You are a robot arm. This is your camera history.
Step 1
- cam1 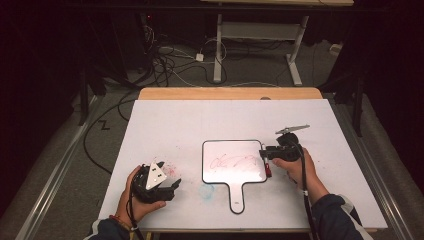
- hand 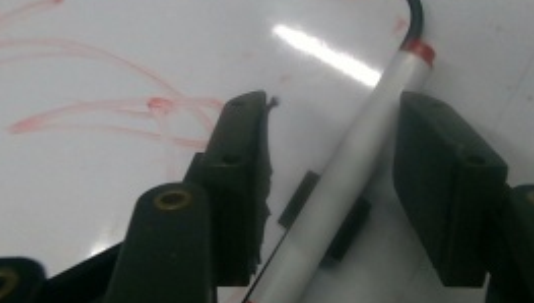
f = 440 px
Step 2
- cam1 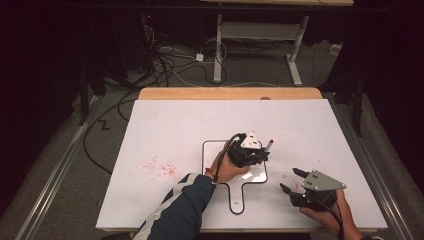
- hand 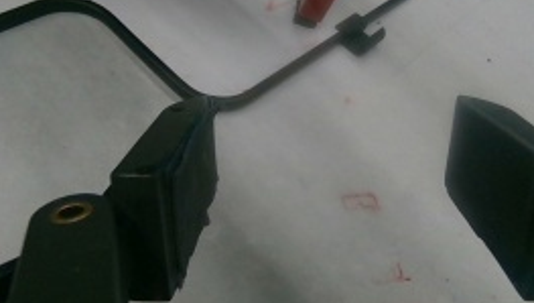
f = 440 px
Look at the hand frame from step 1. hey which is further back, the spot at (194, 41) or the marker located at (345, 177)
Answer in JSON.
{"value": "spot at (194, 41)"}

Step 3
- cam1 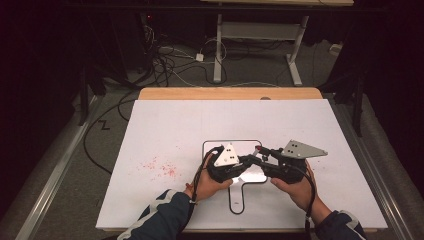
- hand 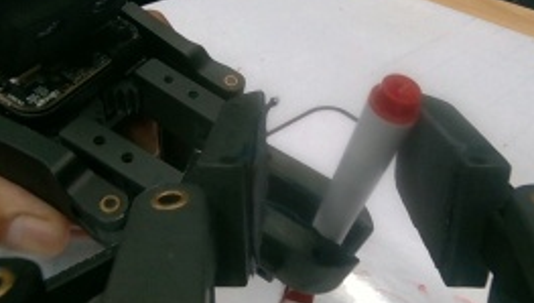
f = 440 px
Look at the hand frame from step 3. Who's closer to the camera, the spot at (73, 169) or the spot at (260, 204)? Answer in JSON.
{"value": "spot at (260, 204)"}

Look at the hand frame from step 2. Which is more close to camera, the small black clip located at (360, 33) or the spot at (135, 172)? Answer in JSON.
{"value": "spot at (135, 172)"}

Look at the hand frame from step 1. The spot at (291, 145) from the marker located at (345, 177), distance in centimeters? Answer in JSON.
{"value_cm": 3.0}

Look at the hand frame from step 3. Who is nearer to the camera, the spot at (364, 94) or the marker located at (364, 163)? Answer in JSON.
{"value": "marker located at (364, 163)"}

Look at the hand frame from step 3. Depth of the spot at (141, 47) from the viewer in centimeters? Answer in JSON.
{"value_cm": 16.3}

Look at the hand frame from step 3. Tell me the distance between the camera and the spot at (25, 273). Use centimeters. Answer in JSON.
{"value_cm": 6.3}

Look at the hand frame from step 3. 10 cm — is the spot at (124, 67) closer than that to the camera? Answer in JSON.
{"value": false}

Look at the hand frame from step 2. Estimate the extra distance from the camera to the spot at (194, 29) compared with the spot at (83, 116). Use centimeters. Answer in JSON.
{"value_cm": 2.6}

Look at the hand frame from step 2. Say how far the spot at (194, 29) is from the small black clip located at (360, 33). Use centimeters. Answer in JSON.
{"value_cm": 7.6}

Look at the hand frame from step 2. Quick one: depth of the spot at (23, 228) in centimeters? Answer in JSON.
{"value_cm": 13.3}

